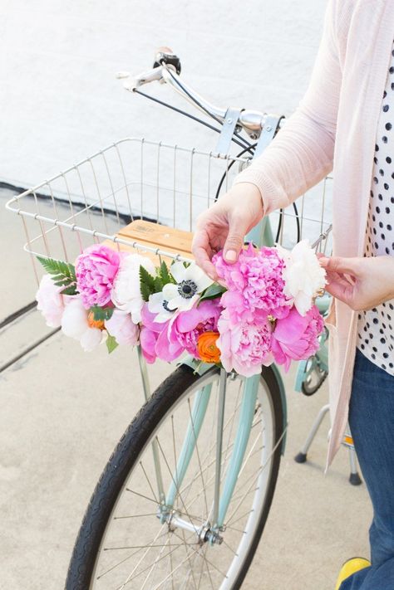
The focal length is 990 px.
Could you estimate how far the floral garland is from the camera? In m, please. 1.4
